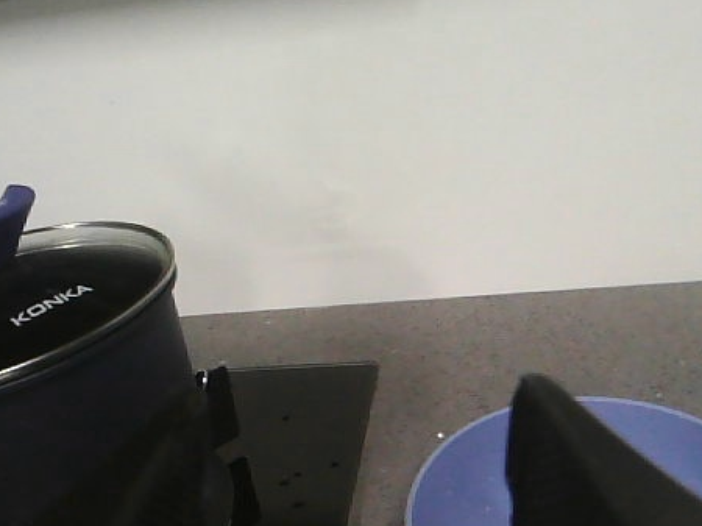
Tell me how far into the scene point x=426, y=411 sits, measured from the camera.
Looks like 49.4cm.

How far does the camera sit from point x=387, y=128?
56.7cm or so.

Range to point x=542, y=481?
Maybe 10.0cm.

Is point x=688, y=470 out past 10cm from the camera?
Yes

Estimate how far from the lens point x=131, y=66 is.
Estimated at 57.5cm.

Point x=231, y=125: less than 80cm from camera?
Yes

